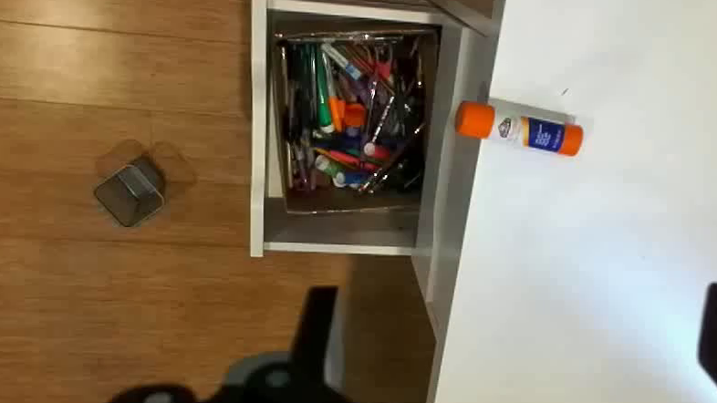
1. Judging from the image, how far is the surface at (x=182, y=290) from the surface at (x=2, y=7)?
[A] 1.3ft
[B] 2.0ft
B
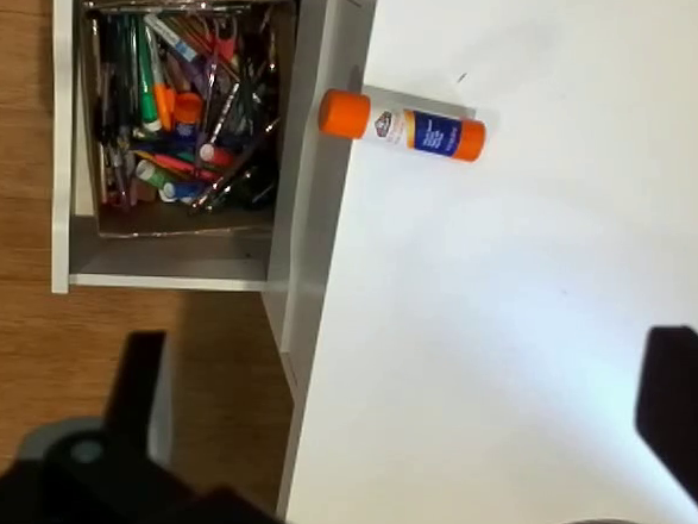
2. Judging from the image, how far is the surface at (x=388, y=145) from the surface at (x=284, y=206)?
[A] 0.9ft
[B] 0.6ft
A
